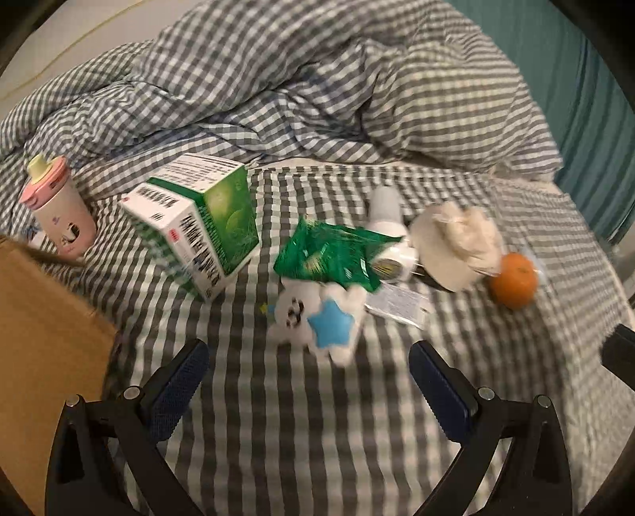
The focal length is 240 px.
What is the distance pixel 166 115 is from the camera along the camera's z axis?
0.733 feet

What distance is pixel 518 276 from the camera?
16.5cm

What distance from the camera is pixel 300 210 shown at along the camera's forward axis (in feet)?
0.838

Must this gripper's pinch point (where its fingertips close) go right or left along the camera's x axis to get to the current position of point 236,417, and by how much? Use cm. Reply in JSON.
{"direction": "left", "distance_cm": 4.8}

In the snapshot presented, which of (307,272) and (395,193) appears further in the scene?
(395,193)

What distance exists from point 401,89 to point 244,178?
0.230 m

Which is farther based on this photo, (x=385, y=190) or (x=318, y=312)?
(x=385, y=190)

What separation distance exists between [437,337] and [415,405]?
5.8 centimetres

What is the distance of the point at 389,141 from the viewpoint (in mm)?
278

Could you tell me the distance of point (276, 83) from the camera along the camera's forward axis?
0.807 ft

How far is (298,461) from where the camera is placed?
121mm

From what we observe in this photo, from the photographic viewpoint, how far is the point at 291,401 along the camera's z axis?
5.79 inches

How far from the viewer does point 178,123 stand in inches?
9.55

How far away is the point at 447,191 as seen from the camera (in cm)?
28.1

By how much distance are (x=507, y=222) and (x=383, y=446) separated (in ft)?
1.057

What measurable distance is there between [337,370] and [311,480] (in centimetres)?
8.2

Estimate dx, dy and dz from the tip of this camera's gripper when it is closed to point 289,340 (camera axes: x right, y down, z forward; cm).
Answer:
(-1.4, 1.6, 4.4)

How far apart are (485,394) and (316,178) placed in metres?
0.284

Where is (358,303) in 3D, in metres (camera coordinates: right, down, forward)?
(0.030, 0.020, 0.144)

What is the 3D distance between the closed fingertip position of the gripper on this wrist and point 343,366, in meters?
0.052

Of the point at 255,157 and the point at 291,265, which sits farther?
the point at 255,157

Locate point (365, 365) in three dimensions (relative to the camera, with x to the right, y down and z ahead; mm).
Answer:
(40, 67, 163)

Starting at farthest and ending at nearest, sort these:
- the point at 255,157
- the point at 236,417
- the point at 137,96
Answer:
the point at 255,157, the point at 137,96, the point at 236,417

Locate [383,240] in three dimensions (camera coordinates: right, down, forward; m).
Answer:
(0.056, -0.023, 0.178)

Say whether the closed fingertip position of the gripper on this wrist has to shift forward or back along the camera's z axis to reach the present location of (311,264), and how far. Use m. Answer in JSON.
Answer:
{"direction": "forward", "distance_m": 0.038}

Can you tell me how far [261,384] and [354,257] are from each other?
10.8cm

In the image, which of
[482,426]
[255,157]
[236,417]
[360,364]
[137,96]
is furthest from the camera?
[255,157]
